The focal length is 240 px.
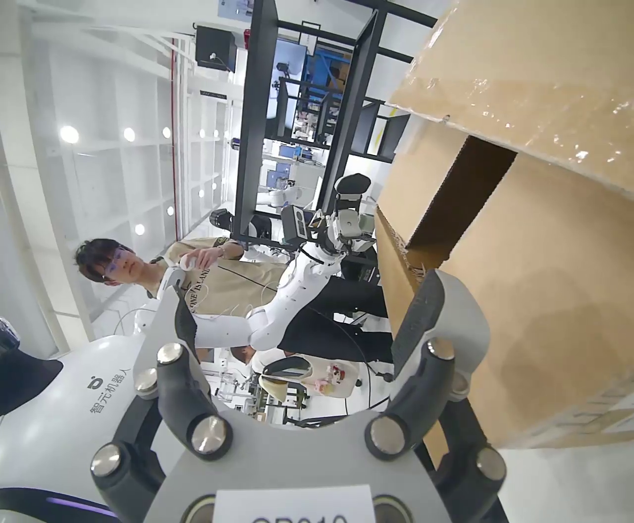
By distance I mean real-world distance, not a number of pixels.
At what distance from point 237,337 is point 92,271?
0.72 meters

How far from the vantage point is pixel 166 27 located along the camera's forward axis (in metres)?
3.19

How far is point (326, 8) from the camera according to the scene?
313.8cm

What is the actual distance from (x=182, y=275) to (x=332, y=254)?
29.38 inches

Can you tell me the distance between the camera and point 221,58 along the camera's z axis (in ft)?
11.00

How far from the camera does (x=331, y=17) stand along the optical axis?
10.440 ft

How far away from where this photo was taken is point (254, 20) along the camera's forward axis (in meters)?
0.64

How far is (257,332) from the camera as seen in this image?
2.453ft

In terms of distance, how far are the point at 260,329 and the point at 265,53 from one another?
925mm

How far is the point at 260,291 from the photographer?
102.4cm

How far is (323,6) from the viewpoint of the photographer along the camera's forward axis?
10.245 ft

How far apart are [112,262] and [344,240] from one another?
101.6 centimetres

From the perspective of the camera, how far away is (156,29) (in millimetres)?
3203

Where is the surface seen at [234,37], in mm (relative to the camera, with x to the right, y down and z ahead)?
(-966, -3298, 3253)

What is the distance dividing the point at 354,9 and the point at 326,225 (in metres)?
4.63

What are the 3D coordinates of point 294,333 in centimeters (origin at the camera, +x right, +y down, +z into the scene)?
(-3.3, 27.6, 99.3)

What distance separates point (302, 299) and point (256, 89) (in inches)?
27.16

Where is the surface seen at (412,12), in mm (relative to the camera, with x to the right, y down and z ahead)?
(314, -720, 606)
